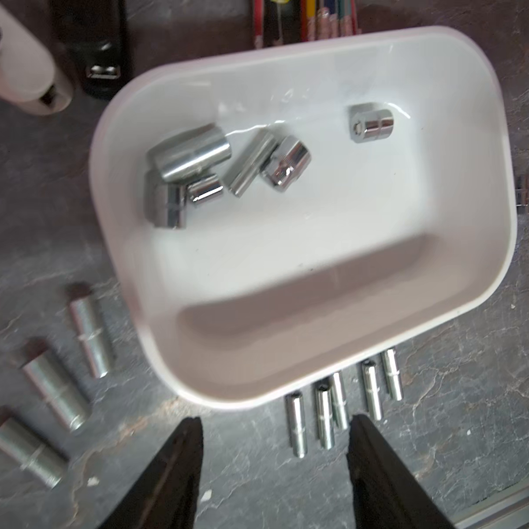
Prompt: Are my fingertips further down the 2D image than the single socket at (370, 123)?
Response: yes

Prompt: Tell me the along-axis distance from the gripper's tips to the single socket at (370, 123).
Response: roughly 18.0 cm

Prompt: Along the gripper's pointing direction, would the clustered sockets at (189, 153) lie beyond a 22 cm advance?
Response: no

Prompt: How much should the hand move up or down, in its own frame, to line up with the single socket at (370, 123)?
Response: 7.5 cm up

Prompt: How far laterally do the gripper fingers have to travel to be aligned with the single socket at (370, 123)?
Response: 7.2 cm right

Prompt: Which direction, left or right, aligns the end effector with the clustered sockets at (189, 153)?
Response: left

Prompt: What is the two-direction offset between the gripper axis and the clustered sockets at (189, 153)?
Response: 5.3 cm left, 6.1 cm up

